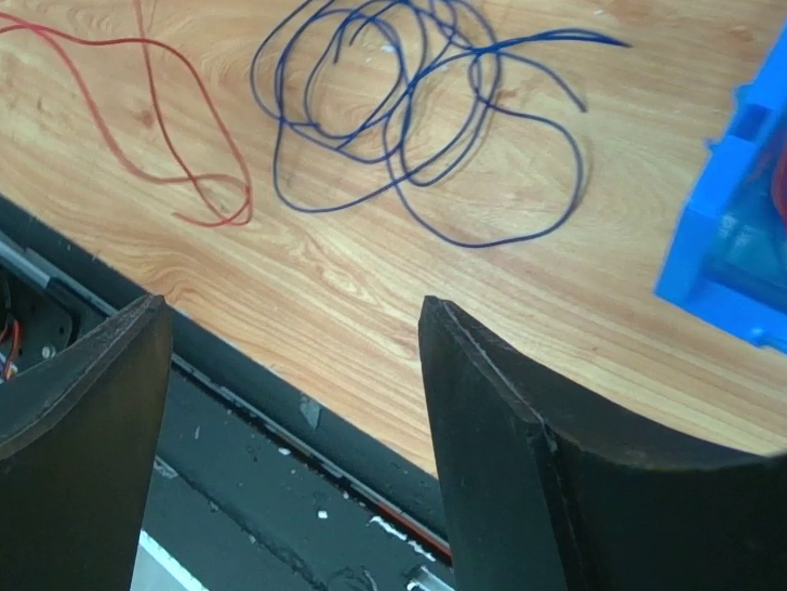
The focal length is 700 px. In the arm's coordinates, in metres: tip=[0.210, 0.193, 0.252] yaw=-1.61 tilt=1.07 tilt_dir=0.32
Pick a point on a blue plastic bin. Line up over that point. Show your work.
Blue plastic bin: pixel (776, 323)
Where the gripper would land: (558, 291)
Error right in the image ≈ 0.089 m
Error up in the image ≈ -0.011 m
Image right, in the arm's axes = (cos(yaw), sin(yaw)) = (cos(-1.61), sin(-1.61)) = (-0.039, -0.999)
Image up, in the arm's axes = (-sin(yaw), cos(yaw)) = (0.999, -0.039)
Move = error right × image right + error up × image up = 0.089 × (-0.039, -0.999) + (-0.011) × (0.999, -0.039) = (-0.014, -0.088) m
Goal = tip + move = (0.210, 0.193) + (-0.014, -0.088) = (0.196, 0.105) m
Length of the move = √((-0.014)² + (-0.088)²) = 0.089 m
Already lined up (within 0.02 m)? 0.089 ≥ 0.02, so no
